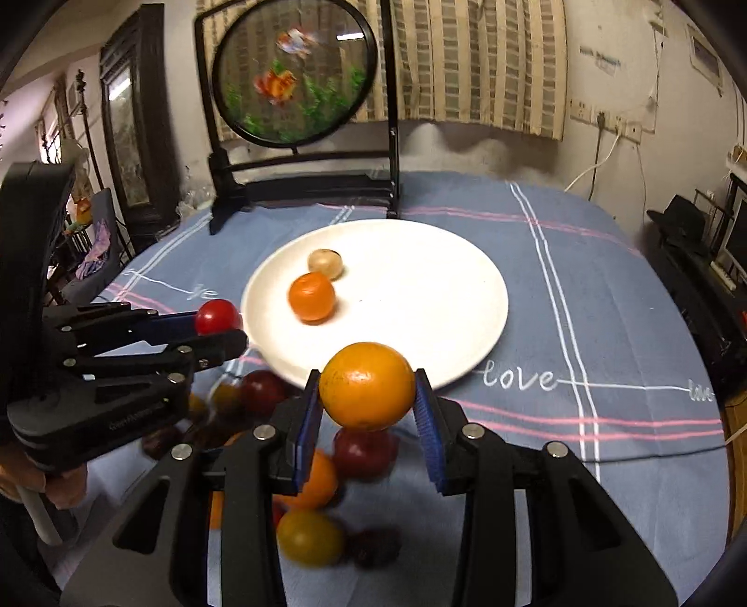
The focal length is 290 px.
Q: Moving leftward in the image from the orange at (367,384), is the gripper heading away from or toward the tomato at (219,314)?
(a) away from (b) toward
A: (b)
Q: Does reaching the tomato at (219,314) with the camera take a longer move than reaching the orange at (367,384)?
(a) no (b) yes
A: (b)
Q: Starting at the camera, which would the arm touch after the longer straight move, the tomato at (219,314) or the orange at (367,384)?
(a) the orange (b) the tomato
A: (b)
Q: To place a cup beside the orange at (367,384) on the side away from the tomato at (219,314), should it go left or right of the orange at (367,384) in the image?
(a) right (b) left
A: (a)
